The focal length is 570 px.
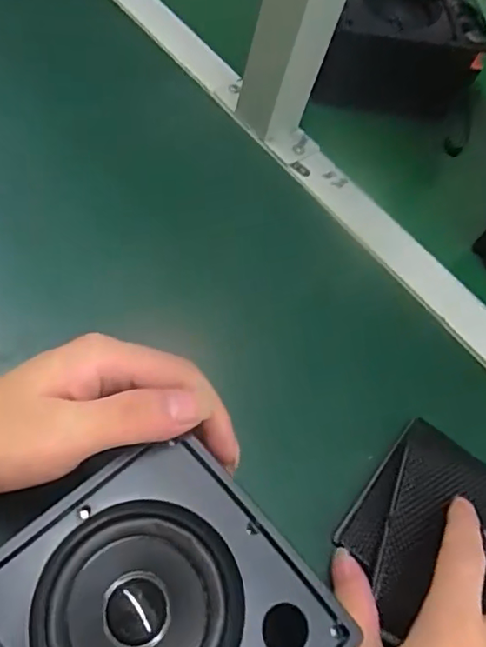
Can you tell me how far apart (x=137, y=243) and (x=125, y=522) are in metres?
0.389

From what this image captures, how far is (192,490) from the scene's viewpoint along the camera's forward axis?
0.242m

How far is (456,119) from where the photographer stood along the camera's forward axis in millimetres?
551

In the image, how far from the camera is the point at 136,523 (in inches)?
9.48

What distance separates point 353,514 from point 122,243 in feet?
1.234

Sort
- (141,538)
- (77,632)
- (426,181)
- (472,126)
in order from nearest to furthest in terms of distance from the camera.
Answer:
(77,632) < (141,538) < (472,126) < (426,181)

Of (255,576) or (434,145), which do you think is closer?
(255,576)

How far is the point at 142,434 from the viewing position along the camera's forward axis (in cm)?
24.1

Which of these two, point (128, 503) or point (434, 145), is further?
point (434, 145)

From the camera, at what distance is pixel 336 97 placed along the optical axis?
51.8 centimetres

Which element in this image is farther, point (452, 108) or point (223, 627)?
point (452, 108)

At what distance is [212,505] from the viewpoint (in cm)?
24.0

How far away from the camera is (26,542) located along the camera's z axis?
22.1 centimetres

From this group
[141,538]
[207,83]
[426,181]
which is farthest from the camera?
[426,181]

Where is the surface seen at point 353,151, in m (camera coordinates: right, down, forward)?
(0.111, -0.174, 0.578)

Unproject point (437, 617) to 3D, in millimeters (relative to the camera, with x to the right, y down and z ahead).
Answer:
(83, 125, 249)

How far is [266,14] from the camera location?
0.414 meters

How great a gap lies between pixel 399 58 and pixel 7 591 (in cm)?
47.9

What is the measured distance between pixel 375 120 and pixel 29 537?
18.63 inches

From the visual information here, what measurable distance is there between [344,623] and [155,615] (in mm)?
77

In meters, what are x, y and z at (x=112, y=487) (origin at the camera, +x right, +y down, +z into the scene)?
(-0.054, 0.068, 0.237)

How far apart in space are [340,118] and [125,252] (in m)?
0.249

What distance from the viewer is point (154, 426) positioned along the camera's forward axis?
242 millimetres
